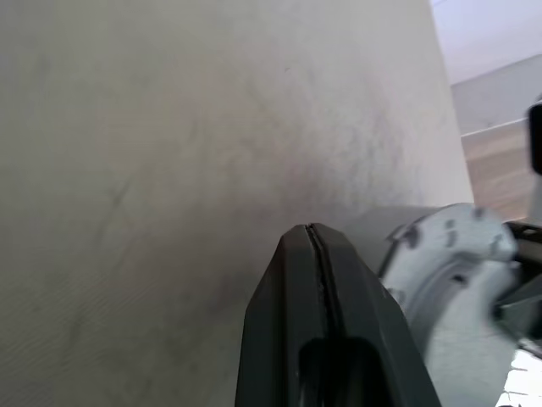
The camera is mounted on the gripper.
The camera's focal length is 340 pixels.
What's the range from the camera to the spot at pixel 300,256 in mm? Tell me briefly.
Roughly 73 millimeters from the viewpoint.
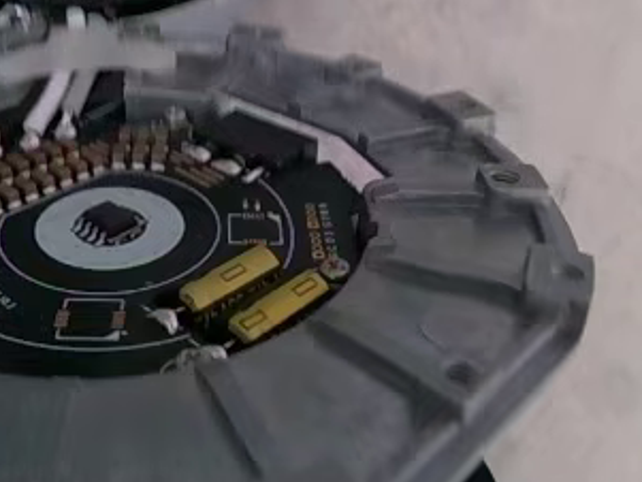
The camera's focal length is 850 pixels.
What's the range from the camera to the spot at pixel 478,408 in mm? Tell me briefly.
Roughly 70 millimeters from the viewpoint.
